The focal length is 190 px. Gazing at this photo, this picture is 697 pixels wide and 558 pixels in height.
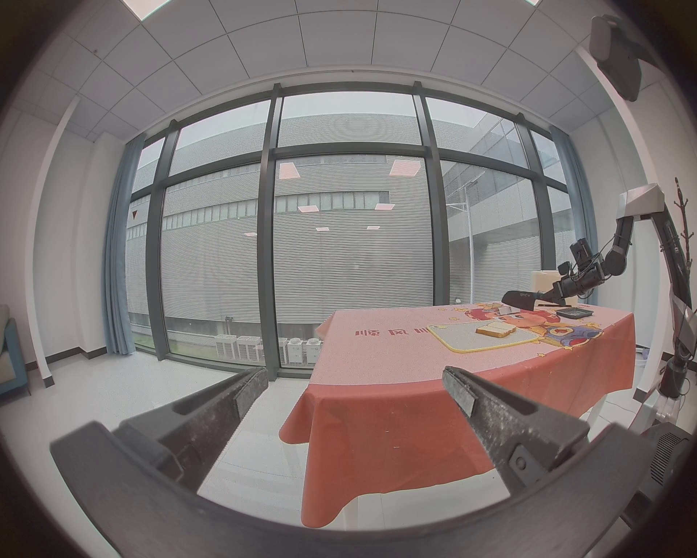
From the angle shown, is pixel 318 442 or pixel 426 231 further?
pixel 426 231

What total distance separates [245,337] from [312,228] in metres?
1.018

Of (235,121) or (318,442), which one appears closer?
(318,442)

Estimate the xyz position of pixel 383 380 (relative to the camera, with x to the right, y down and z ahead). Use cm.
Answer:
(5.6, 16.1, 27.0)

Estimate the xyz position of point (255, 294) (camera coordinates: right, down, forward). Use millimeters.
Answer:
(-692, 131, 1345)

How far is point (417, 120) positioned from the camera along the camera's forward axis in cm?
130.0

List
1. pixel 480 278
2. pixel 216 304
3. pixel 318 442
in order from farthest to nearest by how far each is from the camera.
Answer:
pixel 216 304 → pixel 480 278 → pixel 318 442

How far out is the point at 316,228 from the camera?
1.358 metres

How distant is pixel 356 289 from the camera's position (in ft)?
4.267

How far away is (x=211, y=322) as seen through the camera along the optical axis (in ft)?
4.472

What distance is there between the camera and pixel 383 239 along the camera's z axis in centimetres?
135.0

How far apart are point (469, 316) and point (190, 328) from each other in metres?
2.037

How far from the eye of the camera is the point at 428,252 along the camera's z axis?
131.6cm

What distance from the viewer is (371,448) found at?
21.9 cm

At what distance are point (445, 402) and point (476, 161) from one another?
6.008 feet

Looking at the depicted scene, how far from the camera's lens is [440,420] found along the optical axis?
0.217 metres

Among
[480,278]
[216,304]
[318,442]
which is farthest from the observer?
[216,304]

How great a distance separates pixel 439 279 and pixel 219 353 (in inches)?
72.77

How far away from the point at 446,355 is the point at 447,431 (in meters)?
0.155

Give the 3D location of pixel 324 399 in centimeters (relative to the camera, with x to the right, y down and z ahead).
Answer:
(-3.0, 16.5, 22.7)

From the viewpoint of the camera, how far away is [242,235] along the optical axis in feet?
4.487

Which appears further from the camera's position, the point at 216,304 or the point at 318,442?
the point at 216,304

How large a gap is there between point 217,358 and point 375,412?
1706 millimetres
